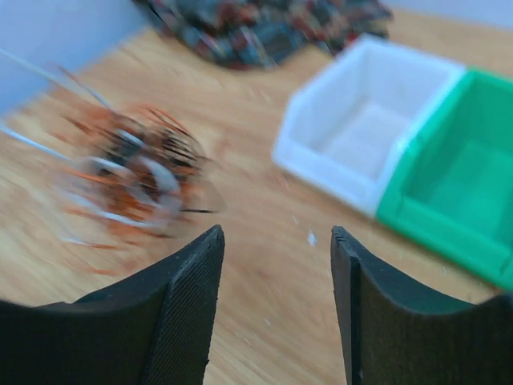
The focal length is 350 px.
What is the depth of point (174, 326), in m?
0.082
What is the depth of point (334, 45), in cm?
52.1
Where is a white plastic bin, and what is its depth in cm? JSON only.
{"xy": [361, 107], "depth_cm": 43.6}
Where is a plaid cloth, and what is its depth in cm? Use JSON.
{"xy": [244, 34], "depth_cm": 52.8}
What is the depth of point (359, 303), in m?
0.086
